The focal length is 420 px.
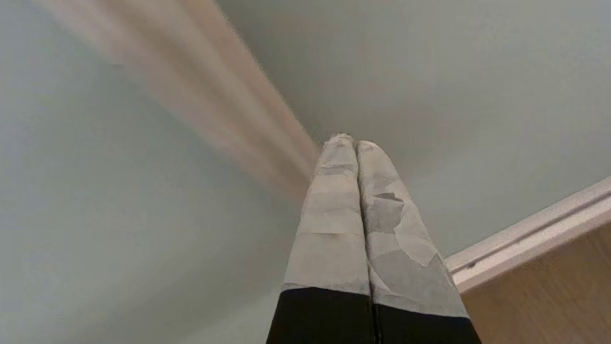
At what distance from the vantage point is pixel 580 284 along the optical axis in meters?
0.700

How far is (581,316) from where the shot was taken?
67.9 cm

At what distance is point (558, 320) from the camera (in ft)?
2.249

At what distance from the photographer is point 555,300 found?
0.699 metres

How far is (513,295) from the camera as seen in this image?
719 millimetres

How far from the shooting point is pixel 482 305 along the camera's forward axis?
28.55 inches

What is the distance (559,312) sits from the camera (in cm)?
69.0

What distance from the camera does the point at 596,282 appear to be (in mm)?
694

